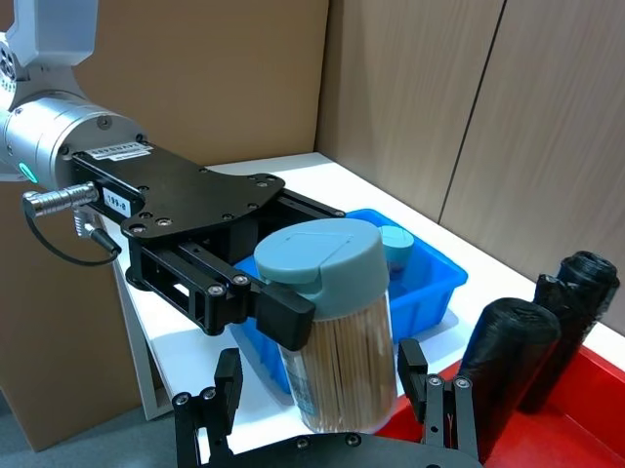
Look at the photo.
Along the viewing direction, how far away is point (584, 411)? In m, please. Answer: 0.348 m
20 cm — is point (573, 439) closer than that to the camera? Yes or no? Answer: No
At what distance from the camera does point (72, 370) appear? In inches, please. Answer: 33.0 in
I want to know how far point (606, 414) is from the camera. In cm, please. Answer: 33.5 cm
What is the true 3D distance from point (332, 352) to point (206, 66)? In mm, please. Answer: 678 mm
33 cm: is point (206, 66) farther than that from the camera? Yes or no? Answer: Yes
